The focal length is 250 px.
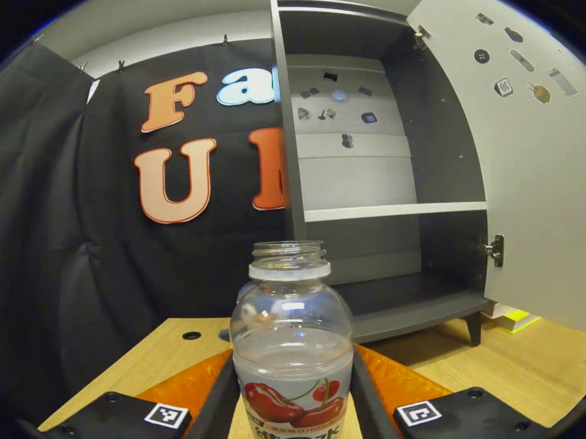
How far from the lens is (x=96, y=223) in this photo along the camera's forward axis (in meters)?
0.70

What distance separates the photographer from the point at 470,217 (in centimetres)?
39.3

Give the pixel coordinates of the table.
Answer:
(523,365)

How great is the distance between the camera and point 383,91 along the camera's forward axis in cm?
64.6

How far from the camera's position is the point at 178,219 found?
0.76 m

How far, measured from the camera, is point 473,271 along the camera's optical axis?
15.13 inches

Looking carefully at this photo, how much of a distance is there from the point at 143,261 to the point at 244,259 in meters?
0.38

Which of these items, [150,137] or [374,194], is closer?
[374,194]

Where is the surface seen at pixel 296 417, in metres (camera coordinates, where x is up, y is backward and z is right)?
(-0.106, -0.080, 0.001)

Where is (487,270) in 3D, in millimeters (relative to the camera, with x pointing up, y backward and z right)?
(-93, -331, 347)

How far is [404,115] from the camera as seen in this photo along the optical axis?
611 millimetres

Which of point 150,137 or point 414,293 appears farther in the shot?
point 150,137

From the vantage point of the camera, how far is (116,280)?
721 millimetres

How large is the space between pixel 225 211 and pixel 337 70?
63.0 cm

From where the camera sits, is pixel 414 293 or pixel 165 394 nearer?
pixel 165 394

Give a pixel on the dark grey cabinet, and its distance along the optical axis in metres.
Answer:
(385, 175), 0.623 metres

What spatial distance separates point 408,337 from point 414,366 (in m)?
0.12

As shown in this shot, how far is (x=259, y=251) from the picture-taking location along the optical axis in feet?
0.36

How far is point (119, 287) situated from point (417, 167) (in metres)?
1.08
